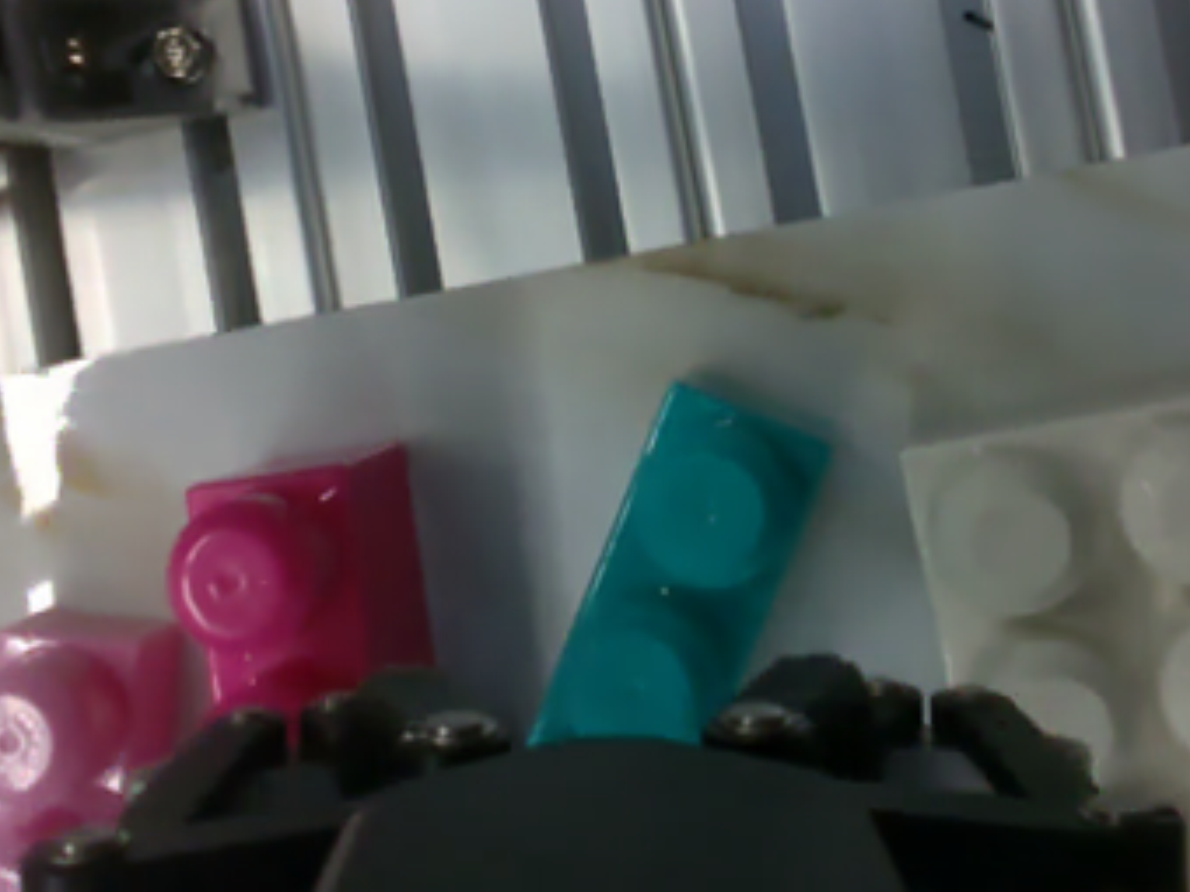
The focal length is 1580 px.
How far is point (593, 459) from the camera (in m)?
0.320
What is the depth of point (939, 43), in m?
0.315
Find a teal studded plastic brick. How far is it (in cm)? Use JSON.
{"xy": [712, 519], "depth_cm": 26.0}
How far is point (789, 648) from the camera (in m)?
0.314
